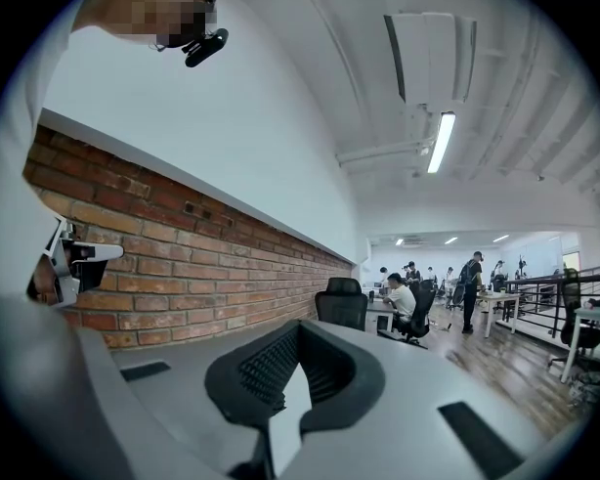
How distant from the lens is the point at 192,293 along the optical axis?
0.46m

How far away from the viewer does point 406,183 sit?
2610mm

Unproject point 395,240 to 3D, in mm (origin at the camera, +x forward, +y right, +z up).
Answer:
(3891, 2796, -17)

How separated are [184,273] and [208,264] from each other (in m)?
0.10

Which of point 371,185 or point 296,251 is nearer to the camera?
point 296,251

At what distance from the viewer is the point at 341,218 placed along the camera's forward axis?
1.85 metres

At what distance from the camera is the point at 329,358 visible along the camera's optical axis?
0.247ft

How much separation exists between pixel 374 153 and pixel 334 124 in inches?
26.00

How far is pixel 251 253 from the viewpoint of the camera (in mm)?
743

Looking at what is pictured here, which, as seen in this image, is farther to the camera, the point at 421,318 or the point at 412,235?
the point at 412,235

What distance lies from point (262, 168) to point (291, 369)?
2.312ft

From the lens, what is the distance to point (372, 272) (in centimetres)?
402.8

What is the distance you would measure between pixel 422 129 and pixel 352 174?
1.36 meters

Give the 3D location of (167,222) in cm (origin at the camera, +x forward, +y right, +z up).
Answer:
(40.6, -45.1, 6.2)

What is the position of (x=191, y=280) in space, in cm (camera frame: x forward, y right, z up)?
(46.7, -40.4, -14.6)

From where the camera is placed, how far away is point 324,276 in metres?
1.62

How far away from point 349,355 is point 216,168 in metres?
0.57

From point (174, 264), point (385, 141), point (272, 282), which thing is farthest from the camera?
point (385, 141)

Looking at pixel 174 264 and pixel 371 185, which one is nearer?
pixel 174 264

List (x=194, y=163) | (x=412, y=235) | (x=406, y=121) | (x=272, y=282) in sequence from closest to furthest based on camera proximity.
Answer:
(x=194, y=163)
(x=272, y=282)
(x=406, y=121)
(x=412, y=235)

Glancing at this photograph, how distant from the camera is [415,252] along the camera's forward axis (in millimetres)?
3587

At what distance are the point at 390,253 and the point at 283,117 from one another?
4328 mm

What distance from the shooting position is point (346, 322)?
1169 millimetres
